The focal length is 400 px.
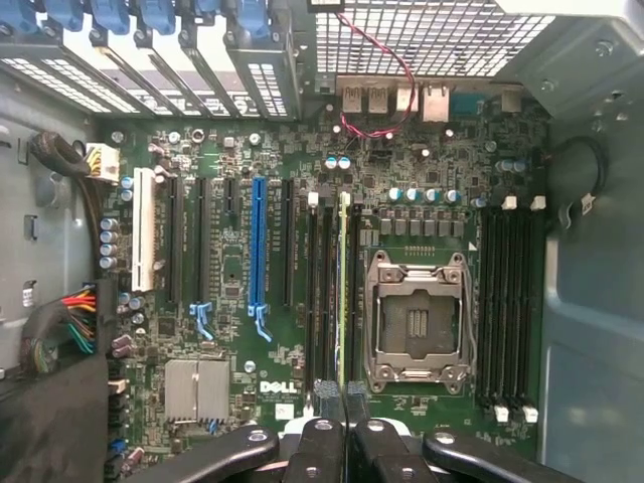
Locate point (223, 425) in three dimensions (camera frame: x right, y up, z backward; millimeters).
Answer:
(-71, -131, -289)

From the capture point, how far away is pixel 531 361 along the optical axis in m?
0.287

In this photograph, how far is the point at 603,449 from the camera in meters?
0.225

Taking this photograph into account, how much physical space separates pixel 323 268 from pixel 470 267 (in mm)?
106

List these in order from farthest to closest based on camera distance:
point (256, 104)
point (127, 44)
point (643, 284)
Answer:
1. point (256, 104)
2. point (643, 284)
3. point (127, 44)

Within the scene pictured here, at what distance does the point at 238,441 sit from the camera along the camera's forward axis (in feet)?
0.282

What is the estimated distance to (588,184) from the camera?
0.795 feet

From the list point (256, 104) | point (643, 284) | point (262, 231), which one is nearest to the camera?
point (643, 284)

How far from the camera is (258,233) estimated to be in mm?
281

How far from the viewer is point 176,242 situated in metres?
0.280

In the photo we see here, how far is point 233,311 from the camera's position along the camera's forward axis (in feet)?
0.945

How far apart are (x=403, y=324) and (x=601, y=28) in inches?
7.85

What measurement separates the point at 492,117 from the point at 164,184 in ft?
0.792

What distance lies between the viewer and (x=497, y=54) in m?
0.217

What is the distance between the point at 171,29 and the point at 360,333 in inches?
8.51

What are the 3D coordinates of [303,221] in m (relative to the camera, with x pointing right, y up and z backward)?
(-0.013, 0.017, -0.287)

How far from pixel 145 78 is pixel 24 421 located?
187 millimetres

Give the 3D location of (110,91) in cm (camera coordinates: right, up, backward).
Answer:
(-12.6, 9.3, -23.5)

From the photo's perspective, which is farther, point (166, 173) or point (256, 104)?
point (166, 173)

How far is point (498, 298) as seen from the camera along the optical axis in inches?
11.16

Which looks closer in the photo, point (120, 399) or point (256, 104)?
point (256, 104)

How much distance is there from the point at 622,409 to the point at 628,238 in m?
0.092

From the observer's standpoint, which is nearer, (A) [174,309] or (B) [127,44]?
(B) [127,44]
